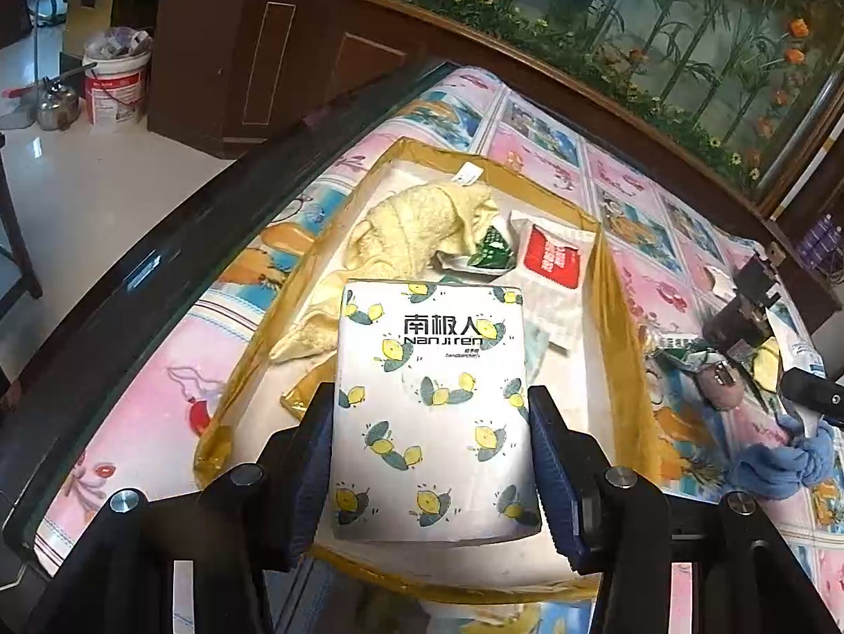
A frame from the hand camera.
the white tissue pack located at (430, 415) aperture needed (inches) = 2.0
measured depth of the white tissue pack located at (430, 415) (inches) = 4.1
